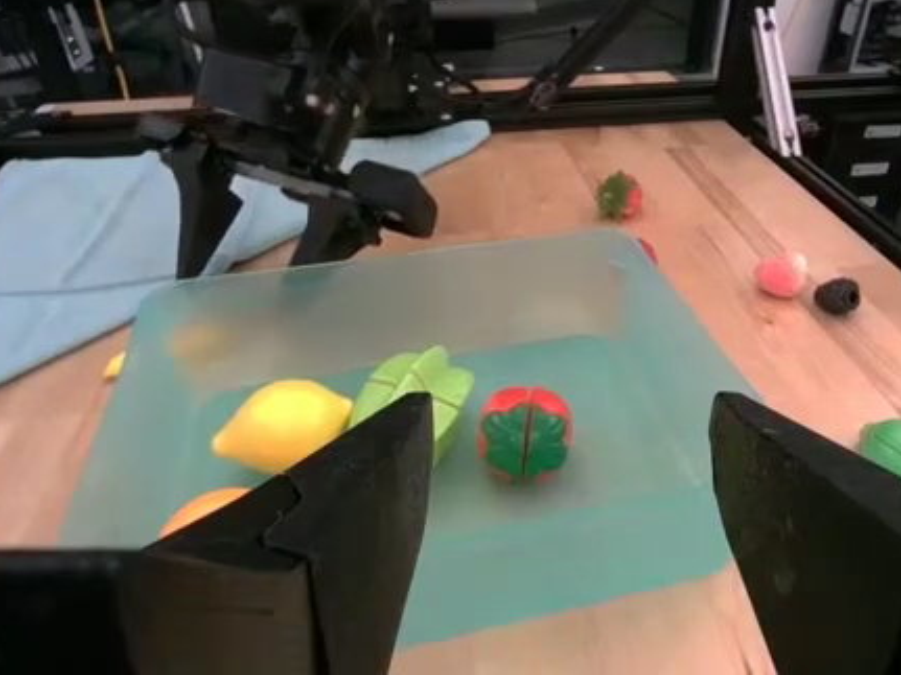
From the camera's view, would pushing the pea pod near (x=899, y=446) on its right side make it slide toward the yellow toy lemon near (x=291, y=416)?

Yes.

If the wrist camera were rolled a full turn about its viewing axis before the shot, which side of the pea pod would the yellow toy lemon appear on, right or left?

Left.

